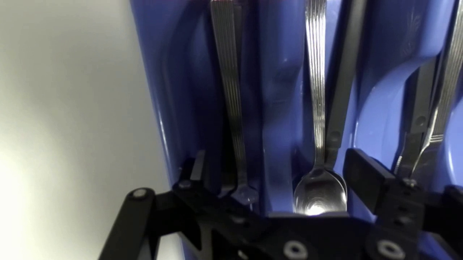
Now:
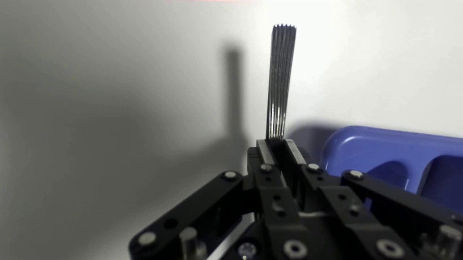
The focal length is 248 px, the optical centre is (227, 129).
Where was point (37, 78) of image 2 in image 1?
out of view
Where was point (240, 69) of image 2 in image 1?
out of view
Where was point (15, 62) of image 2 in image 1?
out of view
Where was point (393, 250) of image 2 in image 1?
on the gripper
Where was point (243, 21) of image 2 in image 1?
out of view
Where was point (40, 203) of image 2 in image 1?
out of view
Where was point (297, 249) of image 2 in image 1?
on the gripper
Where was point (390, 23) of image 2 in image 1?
out of view
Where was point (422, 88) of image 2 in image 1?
out of view
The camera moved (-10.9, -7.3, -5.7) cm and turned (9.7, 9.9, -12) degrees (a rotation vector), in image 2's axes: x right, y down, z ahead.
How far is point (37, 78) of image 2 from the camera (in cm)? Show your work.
In image 1: out of view, so can't triangulate
Estimated depth ≈ 17.6 cm
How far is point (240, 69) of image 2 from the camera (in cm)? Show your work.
In image 1: out of view, so can't triangulate
Estimated depth ≈ 19.1 cm
